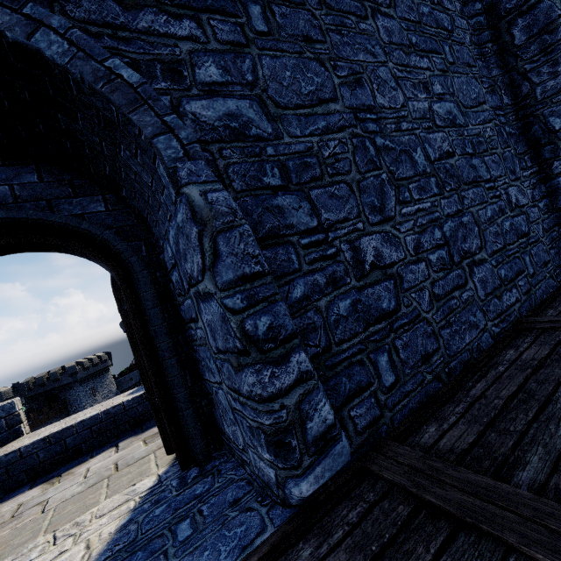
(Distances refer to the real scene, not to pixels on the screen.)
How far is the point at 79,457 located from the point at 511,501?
5.81 meters

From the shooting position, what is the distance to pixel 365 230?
2814mm

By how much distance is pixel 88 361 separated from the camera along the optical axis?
52.3 meters

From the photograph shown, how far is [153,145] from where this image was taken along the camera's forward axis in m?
1.91

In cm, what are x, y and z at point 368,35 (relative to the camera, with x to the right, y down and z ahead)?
(110, -305, 349)

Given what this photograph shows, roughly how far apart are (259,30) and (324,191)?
165 centimetres

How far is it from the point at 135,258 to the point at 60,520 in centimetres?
280

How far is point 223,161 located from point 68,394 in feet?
207

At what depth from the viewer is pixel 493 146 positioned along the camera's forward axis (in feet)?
14.9

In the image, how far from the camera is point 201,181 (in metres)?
1.93

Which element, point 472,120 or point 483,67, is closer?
point 472,120

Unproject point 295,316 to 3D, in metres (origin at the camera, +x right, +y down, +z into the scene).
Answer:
(0.12, 0.29, 2.25)

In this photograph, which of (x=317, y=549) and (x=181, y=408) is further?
(x=181, y=408)

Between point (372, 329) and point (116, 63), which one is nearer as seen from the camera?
point (116, 63)

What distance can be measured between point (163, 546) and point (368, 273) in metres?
2.73

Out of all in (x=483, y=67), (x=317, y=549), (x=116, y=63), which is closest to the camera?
(x=317, y=549)

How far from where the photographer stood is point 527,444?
6.21 ft

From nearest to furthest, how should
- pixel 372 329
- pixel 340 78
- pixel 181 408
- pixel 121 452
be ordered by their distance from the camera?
1. pixel 372 329
2. pixel 181 408
3. pixel 340 78
4. pixel 121 452

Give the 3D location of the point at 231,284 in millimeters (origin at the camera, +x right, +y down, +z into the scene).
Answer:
(-314, 25, 1810)

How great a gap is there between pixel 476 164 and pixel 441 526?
178 inches

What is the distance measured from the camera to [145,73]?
81.3 inches

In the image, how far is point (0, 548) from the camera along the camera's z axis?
9.04ft

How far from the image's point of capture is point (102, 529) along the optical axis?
251 centimetres
